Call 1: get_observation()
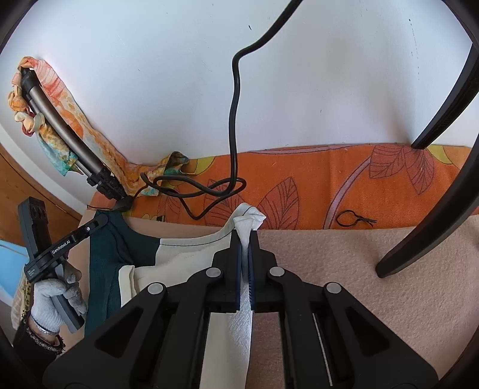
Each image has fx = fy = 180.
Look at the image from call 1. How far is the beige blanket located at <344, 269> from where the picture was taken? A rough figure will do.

11 cm

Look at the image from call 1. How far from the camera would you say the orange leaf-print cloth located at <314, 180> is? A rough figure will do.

16 cm

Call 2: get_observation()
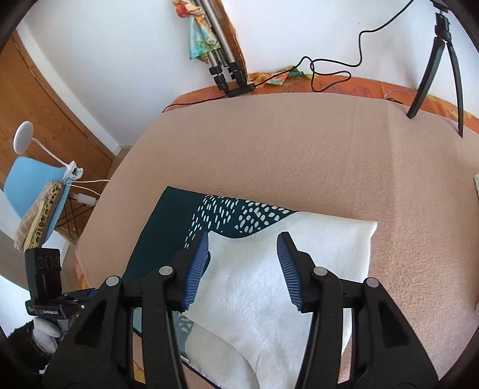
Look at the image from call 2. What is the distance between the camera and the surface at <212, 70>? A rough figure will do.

36 cm

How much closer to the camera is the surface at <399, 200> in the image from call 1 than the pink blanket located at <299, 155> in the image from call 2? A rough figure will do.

11 cm

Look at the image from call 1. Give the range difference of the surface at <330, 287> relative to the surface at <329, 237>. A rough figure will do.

-6 cm

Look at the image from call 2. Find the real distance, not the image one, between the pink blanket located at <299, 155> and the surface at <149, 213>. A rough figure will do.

24 cm

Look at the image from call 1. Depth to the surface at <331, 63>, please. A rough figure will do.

11 cm

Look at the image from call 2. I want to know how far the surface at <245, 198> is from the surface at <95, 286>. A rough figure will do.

32 cm

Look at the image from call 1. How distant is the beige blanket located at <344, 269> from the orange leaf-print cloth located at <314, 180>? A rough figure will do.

9 cm

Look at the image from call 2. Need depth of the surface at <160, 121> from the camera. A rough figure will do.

49 cm

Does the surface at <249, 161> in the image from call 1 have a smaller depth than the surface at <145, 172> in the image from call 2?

yes

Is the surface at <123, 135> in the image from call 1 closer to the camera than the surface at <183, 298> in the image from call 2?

no

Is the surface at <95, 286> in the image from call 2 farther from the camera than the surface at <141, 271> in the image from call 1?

yes

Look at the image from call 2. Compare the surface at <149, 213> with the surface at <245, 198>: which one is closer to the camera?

the surface at <245, 198>

